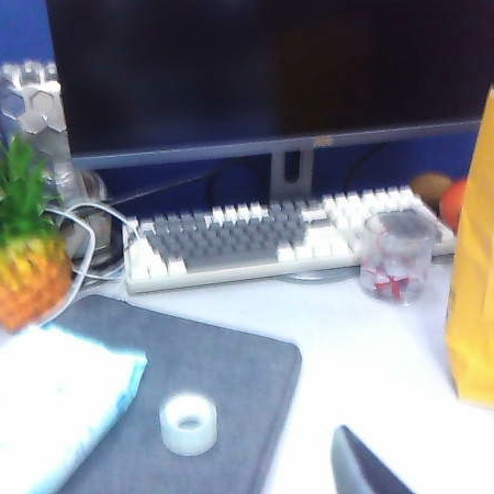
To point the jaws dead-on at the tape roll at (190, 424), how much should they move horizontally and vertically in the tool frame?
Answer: 0.4 inches to the right and 9.8 inches down
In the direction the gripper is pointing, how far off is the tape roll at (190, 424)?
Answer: 8.3 inches
